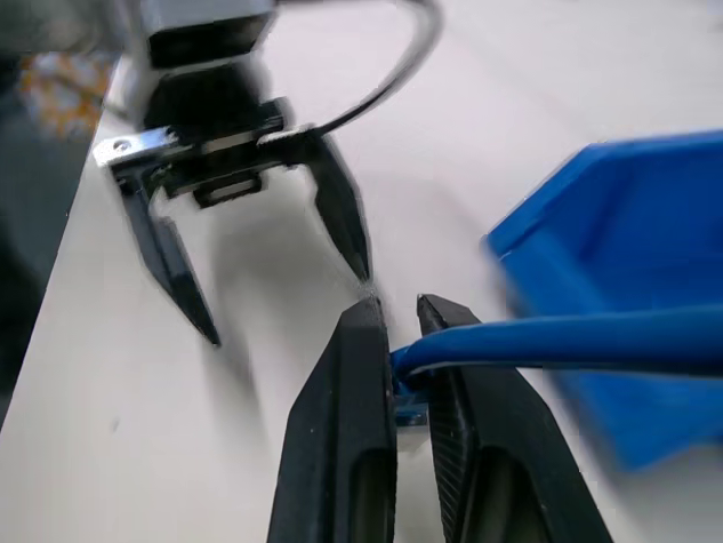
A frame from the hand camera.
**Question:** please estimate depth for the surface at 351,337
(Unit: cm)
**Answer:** 7.5 centimetres

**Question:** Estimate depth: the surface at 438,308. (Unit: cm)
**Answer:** 8.7 centimetres

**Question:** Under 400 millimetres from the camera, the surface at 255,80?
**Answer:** yes

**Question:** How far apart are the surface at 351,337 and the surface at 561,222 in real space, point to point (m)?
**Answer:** 0.158 metres

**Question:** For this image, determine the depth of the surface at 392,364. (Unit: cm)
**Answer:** 8.3 centimetres

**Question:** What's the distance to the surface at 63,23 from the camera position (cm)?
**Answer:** 21.3 centimetres

